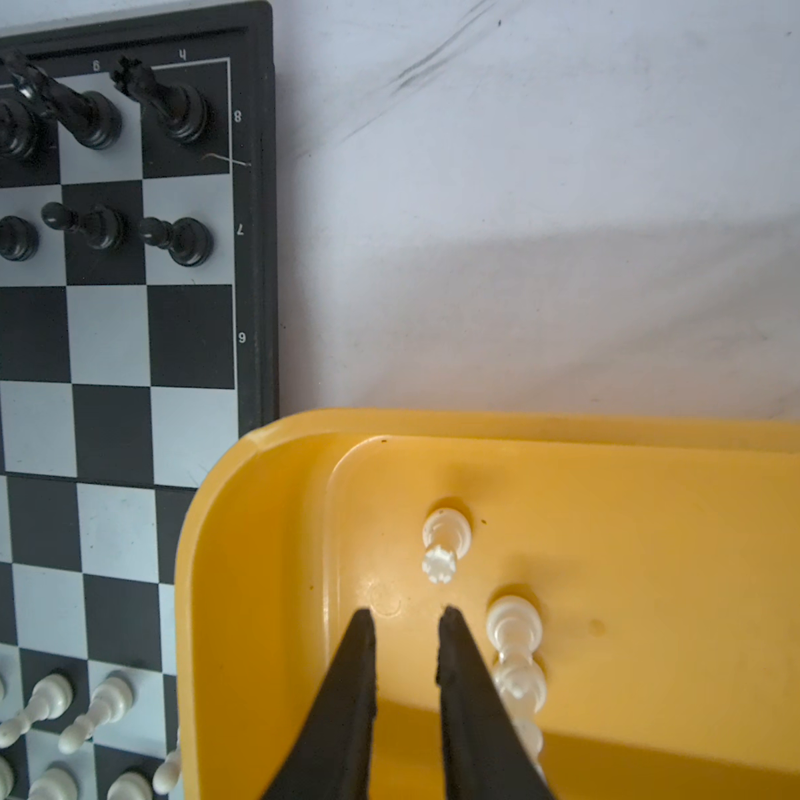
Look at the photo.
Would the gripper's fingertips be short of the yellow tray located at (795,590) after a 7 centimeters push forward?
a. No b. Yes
a
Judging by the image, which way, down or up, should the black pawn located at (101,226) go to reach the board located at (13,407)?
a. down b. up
a
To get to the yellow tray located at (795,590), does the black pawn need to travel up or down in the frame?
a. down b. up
a
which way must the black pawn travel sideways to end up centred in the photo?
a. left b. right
b
